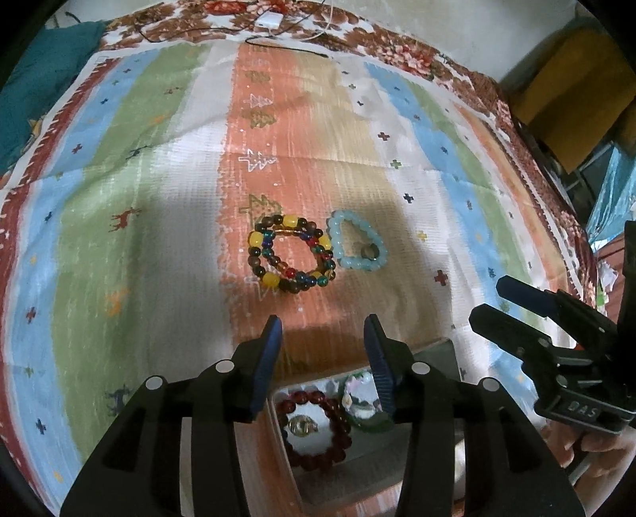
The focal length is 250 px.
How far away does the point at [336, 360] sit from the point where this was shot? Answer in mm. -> approximately 198 mm
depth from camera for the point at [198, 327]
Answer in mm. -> approximately 168 mm
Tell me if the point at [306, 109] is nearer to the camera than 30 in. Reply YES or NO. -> YES
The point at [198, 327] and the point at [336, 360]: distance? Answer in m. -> approximately 0.117 m
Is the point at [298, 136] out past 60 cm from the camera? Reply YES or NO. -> NO
